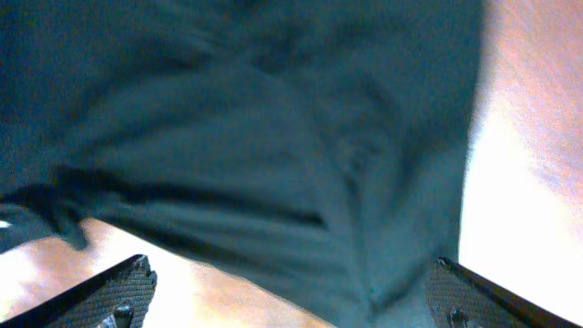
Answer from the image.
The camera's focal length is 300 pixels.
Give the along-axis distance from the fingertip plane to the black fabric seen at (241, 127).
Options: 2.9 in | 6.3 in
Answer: 6.3 in
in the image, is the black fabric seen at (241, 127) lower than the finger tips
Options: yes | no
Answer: no
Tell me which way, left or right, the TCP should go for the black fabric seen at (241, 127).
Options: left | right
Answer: left
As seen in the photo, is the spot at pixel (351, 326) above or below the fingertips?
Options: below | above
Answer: below
